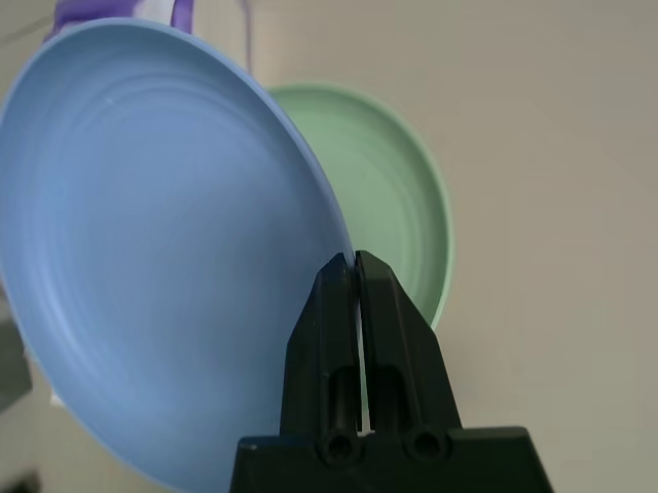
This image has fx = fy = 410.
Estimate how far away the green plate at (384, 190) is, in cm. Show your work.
Actual size ≈ 13.0 cm
Endpoints: (327, 85), (445, 301)
Size in pixels = √((445 − 327)² + (301 − 85)²) = 246 px
Depth = focal length × actual size / size in pixels = 410 × 13.0 / 246 = 21.7 cm
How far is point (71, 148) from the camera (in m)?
0.172
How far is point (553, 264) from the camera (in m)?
0.196
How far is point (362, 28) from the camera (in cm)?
25.5
